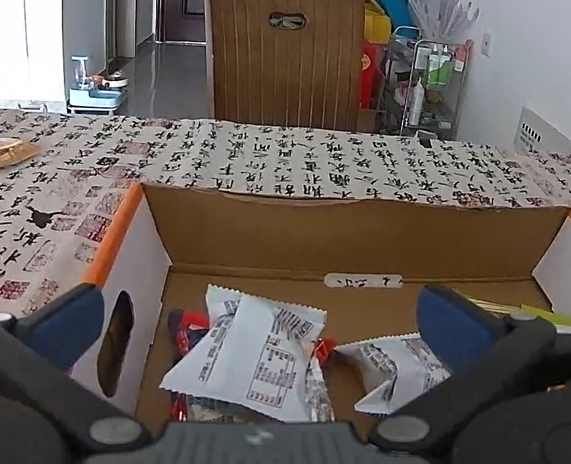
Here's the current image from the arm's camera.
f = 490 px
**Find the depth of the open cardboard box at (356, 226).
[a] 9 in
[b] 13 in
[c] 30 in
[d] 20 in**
b

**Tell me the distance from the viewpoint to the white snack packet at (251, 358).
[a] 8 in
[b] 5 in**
a

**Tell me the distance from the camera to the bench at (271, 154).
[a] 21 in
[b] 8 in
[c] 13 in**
a

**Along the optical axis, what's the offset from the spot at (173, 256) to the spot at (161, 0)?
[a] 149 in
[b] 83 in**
a

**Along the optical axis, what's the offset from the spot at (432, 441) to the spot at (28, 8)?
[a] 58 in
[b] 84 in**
b

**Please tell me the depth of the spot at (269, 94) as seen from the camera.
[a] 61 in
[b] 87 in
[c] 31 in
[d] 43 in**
d

